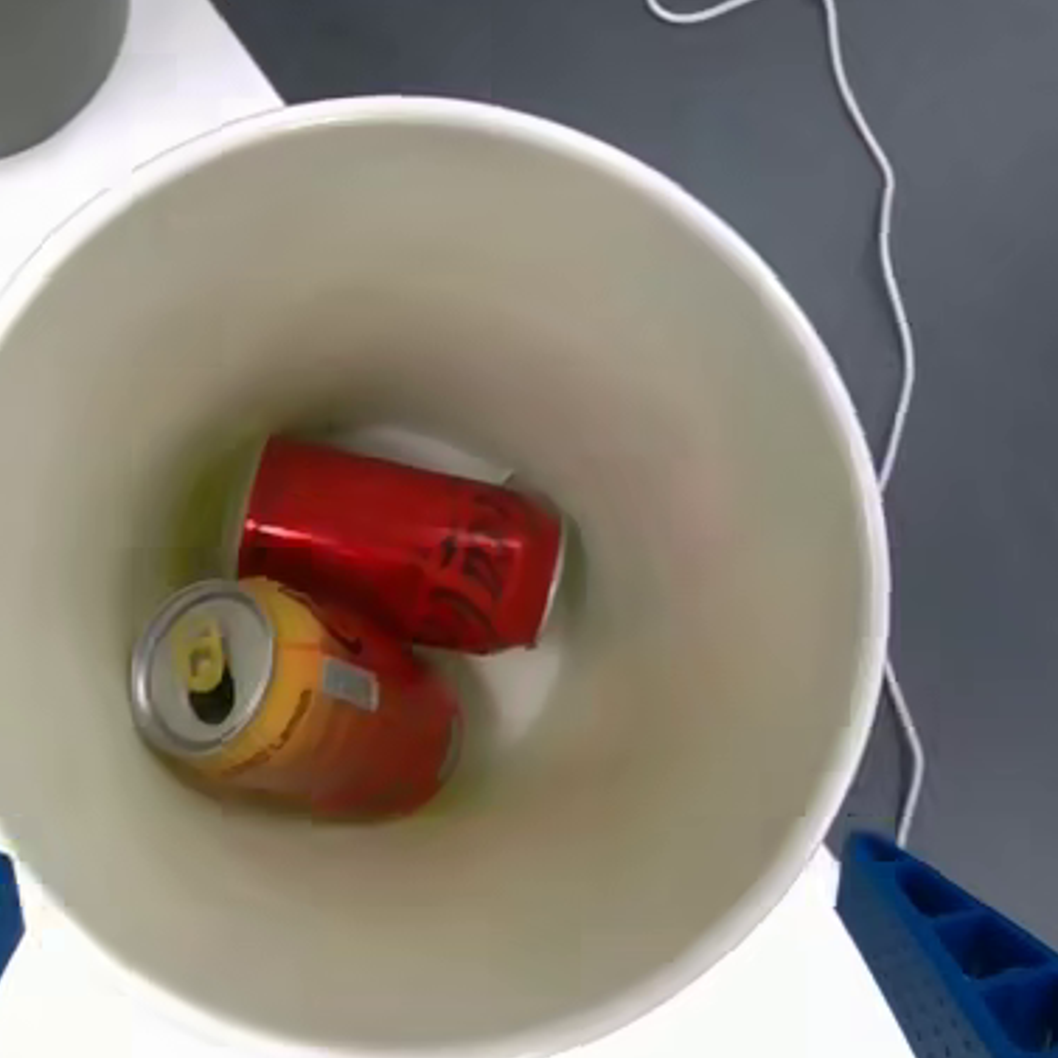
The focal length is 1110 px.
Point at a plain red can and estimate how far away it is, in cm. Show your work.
Pixel: (405, 543)
Endpoints: (246, 517), (554, 591)
Size in the image = √((554 − 246)² + (591 − 517)²) = 317 px
Real size ≈ 11.0 cm
Distance = focal length × real size / size in the image = 1110 × 11.0 / 317 = 38.5 cm
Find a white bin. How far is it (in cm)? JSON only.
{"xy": [702, 326], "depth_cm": 25.5}
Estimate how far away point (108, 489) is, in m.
0.31
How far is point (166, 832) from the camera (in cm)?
28.6
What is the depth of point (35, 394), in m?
0.25
